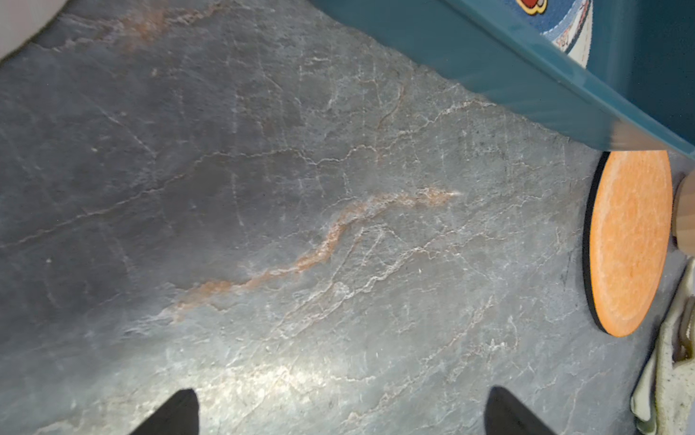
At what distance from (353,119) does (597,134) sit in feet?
0.594

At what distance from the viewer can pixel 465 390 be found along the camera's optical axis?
23.1 centimetres

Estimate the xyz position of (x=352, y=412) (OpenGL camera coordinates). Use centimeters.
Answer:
(0.2, -10.4, -17.8)

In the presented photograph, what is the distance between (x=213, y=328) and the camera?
0.136m

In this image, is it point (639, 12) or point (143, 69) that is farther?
point (639, 12)

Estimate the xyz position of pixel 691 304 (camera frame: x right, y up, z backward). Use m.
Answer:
(0.460, -0.110, -0.448)

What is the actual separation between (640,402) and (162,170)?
55.6cm

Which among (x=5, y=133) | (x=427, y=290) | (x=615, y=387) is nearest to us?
(x=5, y=133)

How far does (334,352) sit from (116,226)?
117 mm

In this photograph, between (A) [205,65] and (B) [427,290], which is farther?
(B) [427,290]

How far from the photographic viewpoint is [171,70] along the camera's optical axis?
124 mm

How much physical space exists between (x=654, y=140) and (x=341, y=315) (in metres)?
0.214

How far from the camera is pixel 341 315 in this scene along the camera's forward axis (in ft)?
0.562

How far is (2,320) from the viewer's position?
0.328ft

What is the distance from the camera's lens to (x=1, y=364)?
0.329ft

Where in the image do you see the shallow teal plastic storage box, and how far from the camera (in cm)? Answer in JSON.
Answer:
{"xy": [490, 60], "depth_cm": 14.7}

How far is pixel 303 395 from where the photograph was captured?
0.529 feet

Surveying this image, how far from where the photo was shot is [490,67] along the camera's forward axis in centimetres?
15.7
